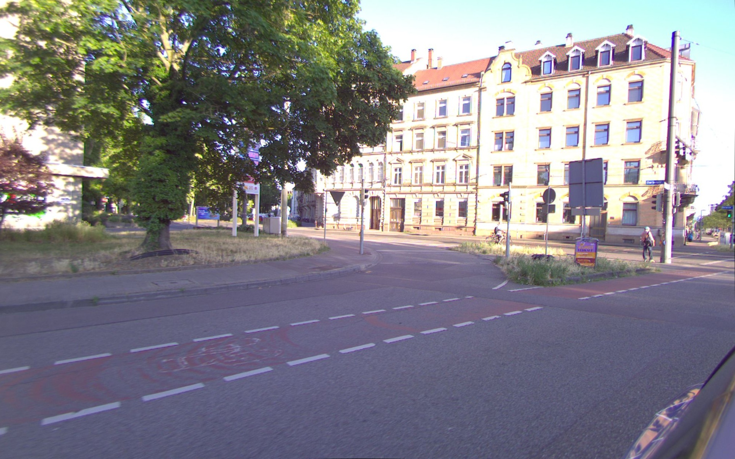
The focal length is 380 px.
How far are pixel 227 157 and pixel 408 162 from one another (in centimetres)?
2968

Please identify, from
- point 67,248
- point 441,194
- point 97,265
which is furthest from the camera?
point 441,194

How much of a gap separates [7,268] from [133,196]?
10.8 feet

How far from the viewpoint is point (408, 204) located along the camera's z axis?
43.9 meters

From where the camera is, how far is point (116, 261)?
1000cm

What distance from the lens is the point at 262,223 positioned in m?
27.9

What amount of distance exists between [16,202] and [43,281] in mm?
7115

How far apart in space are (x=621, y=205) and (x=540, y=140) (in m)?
9.02

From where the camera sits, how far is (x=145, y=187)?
11.0m

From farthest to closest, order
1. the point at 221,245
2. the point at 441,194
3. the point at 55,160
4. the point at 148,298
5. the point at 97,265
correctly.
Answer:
1. the point at 441,194
2. the point at 55,160
3. the point at 221,245
4. the point at 97,265
5. the point at 148,298

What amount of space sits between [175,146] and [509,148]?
33.8 m

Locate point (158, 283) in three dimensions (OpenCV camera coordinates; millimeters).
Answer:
(-4538, 1245, 8440)

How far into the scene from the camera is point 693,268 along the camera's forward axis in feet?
48.7

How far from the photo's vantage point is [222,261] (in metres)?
11.5

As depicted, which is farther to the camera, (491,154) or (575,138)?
(491,154)

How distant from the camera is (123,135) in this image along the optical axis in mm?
14298

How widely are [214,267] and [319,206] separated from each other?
4150 cm

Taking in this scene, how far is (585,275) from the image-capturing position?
1135cm

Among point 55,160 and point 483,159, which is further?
point 483,159

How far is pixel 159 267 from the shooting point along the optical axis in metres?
9.90

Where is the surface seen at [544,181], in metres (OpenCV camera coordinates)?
(17.56, -4.07, 36.71)

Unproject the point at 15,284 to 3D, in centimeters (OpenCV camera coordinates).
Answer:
(-695, 115, 760)

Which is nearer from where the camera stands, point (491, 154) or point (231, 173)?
point (231, 173)
